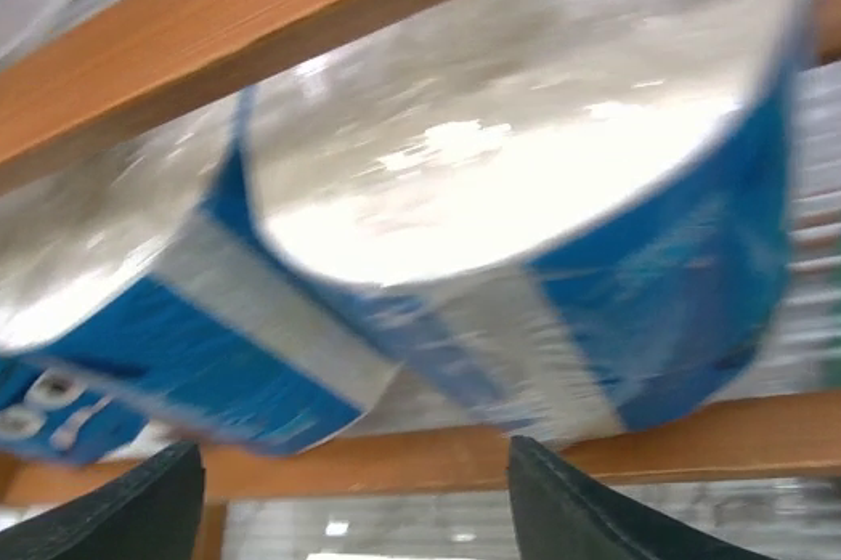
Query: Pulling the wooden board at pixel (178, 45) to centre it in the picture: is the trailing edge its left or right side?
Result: left
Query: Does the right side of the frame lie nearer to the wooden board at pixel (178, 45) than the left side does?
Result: no
